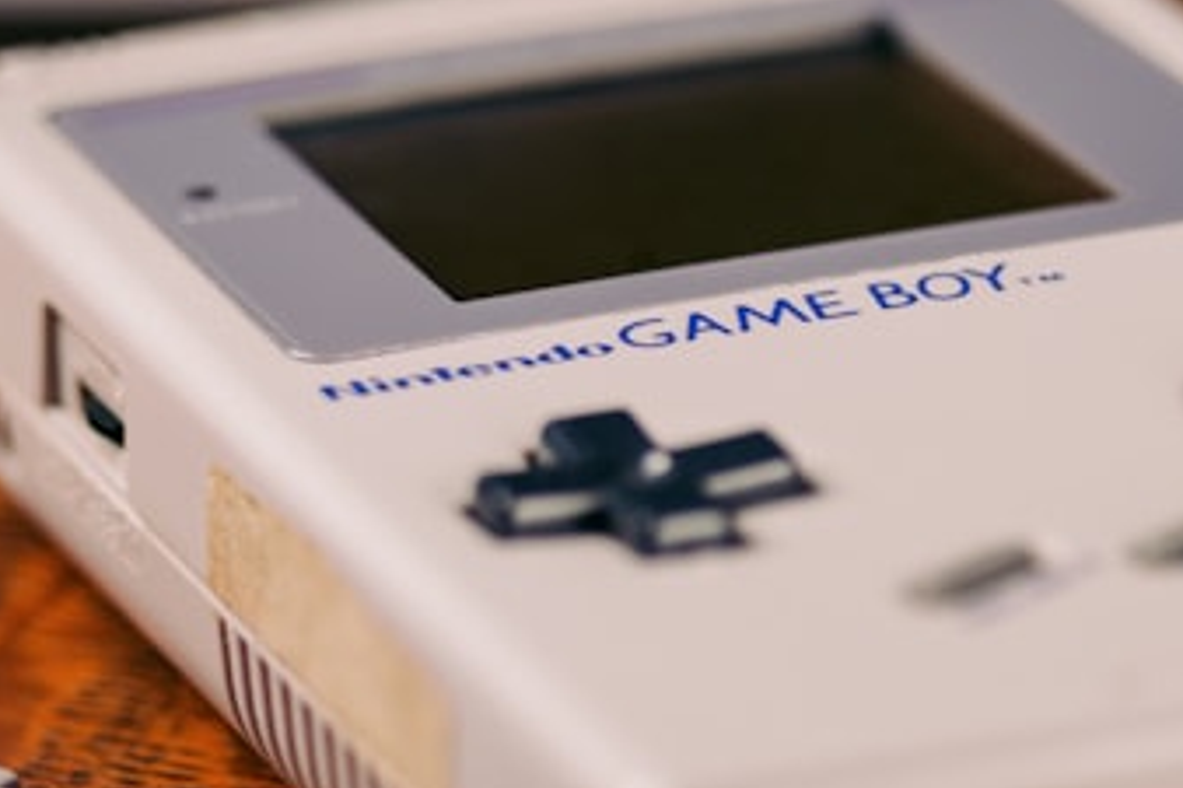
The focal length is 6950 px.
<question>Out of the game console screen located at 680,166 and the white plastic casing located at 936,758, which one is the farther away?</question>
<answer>the game console screen</answer>
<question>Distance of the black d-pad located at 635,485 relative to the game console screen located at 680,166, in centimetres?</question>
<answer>6.6 cm</answer>
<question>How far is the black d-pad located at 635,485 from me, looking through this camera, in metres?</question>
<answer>0.412 m</answer>
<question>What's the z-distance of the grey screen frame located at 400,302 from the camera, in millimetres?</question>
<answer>445 mm</answer>
